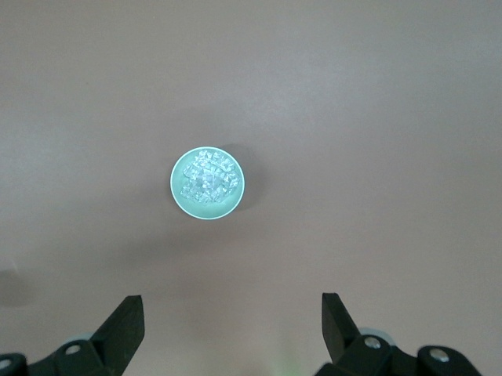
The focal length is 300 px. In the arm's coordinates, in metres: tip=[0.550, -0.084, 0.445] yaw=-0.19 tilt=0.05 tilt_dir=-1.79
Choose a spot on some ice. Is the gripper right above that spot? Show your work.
Ice: at (208, 178)
Spot straight below the gripper: (245, 185)
Gap right in the picture ≈ -0.071 m
Gap up in the picture ≈ 0.011 m
Picture right, in the arm's axes = (cos(yaw), sin(yaw)) = (cos(-0.19), sin(-0.19)) = (0.982, -0.189)
Picture up, in the arm's axes = (-sin(yaw), cos(yaw)) = (0.189, 0.982)
Move = gap right × picture right + gap up × picture up = -0.071 × (0.982, -0.189) + 0.011 × (0.189, 0.982) = (-0.068, 0.024) m
Target = tip + move = (0.550, -0.084) + (-0.068, 0.024) = (0.482, -0.060) m
Distance to move = √((-0.068)² + 0.024²) = 0.072 m
Lined up (within 0.02 m)? 0.072 ≥ 0.02, so no
